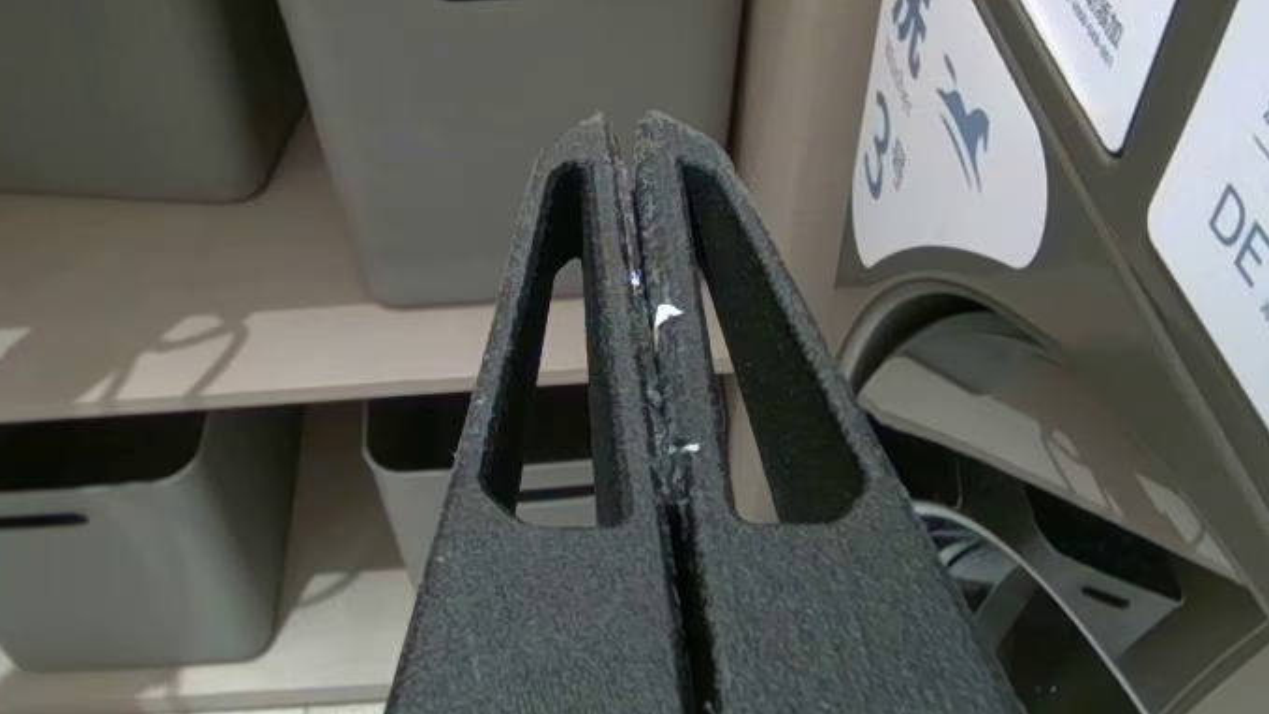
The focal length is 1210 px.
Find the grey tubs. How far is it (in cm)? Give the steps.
Position in the image: (505, 62)
Endpoints: (304, 86), (740, 52)
Span in the image = sqrt((740 - 304)^2 + (86 - 52)^2) = 437 px
True span ≈ 23.4 cm
Depth = focal length * true span / span in the image = 1210 * 23.4 / 437 = 64.8 cm
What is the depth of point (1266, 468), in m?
0.20
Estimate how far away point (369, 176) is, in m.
0.70
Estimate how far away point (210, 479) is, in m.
0.86
